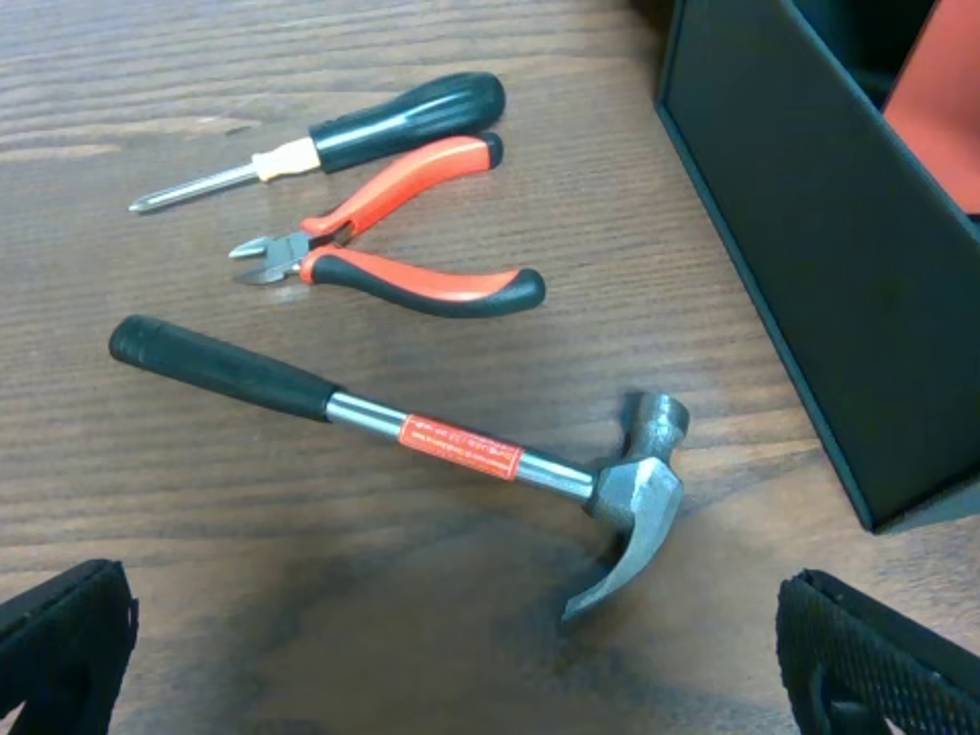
To touch the red-handled pliers, the robot must shift its gripper 5.0 cm left, 0.7 cm up and 14.9 cm forward.
In the plane perpendicular to the gripper's axis, the tool must move to align with the screwdriver by 0.5 cm left and 5.0 cm up.
Lining my fingers up with the hammer takes a sideways move of 4.5 cm right.
The approach-axis offset between the TCP and the hammer is 7.0 cm.
